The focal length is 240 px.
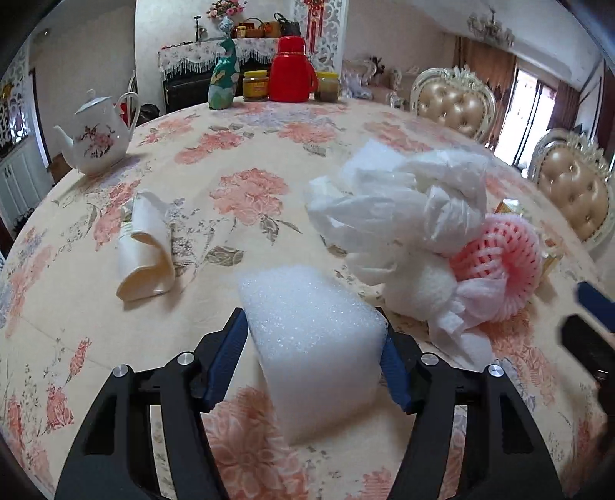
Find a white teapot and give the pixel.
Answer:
(96, 139)

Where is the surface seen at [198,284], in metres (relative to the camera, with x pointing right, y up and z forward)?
(-0.083, -0.022, 0.162)

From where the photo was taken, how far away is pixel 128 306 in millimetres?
140

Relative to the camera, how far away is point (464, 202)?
12.2 cm

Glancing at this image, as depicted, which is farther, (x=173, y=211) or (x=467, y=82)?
(x=467, y=82)

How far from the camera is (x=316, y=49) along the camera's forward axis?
1.837m

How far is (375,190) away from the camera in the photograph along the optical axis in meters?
0.118

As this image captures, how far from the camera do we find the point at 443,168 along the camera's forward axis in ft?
0.401

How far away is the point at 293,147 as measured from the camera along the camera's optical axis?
0.359 meters

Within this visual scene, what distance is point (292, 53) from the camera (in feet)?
1.775

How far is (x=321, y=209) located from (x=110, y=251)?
21.5 centimetres

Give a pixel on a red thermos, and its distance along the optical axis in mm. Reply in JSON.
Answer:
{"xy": [292, 71], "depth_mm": 576}

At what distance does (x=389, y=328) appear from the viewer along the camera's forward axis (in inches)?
3.96

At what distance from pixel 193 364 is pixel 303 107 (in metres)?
0.693

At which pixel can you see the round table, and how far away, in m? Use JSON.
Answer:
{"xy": [231, 162], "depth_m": 0.309}

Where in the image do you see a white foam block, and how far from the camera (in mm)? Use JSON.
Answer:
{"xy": [315, 346], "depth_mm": 88}

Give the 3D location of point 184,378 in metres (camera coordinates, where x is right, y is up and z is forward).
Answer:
(-0.041, -0.041, 0.063)

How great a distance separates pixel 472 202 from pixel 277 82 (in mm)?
733

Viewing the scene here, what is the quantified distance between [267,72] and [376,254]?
802mm

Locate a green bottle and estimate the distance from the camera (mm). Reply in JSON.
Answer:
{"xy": [223, 83], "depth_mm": 527}

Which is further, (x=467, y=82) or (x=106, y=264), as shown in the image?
(x=467, y=82)

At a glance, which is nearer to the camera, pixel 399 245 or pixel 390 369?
pixel 390 369

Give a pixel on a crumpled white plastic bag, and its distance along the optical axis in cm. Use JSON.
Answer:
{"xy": [404, 208], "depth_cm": 11.7}
